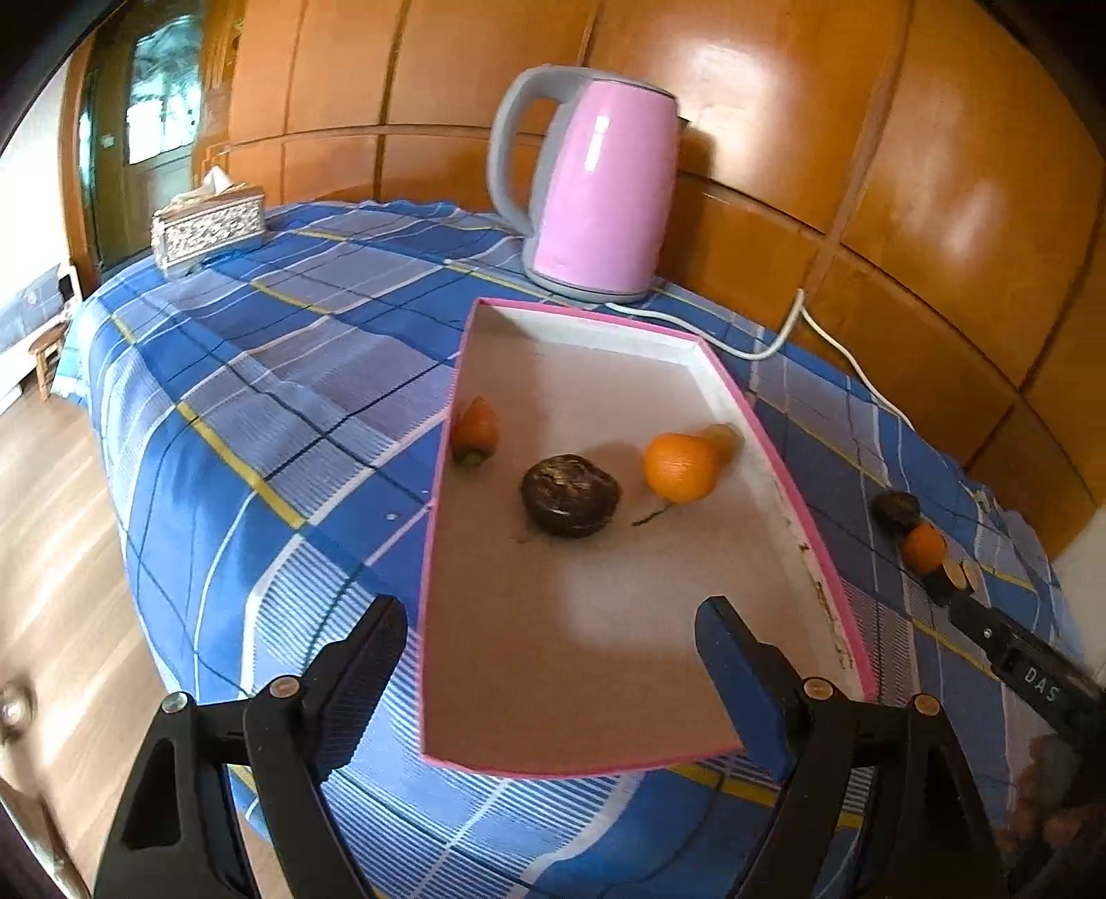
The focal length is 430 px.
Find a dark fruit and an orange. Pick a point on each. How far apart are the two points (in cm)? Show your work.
Dark fruit: at (570, 497), depth ≈ 18.2 cm
Orange: at (681, 466), depth ≈ 20.1 cm
Offset across the image ≈ 5.7 cm
Depth offset = 20.1 - 18.2 = 1.9 cm
Straight-line distance = sqrt(offset across the image^2 + depth offset^2) = sqrt(5.7^2 + 1.9^2) = 6.0 cm
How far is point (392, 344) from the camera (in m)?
0.286
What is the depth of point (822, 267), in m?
0.410
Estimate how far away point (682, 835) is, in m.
0.115
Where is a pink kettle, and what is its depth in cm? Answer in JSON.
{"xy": [605, 176], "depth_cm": 31.2}
